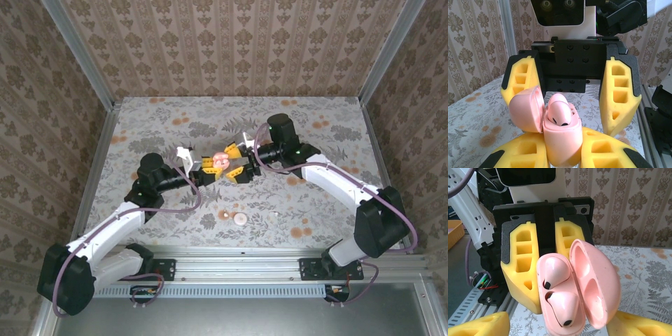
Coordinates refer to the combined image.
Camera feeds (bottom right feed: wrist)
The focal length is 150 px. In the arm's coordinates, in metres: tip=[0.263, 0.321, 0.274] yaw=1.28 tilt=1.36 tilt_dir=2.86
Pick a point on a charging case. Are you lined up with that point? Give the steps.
Charging case: pixel (561, 332)
Where the gripper would land, going straight down: (558, 318)
Offset right in the image ≈ 0.001 m
Offset up in the image ≈ -0.017 m
Image right, in the arm's axes = (cos(yaw), sin(yaw)) = (cos(1.28), sin(1.28)) = (0.287, 0.958)
Image up, in the arm's axes = (-sin(yaw), cos(yaw)) = (-0.958, 0.287)
Move = offset right · image right + offset up · image up = 0.001 · (0.287, 0.958) + (-0.017) · (-0.958, 0.287) = (0.017, -0.004) m
New position = tip + move = (0.263, 0.321) + (0.017, -0.004) = (0.280, 0.317) m
Distance to move = √(0.017² + (-0.004)²) = 0.017 m
Lined up (within 0.02 m)? 0.017 < 0.02, so yes
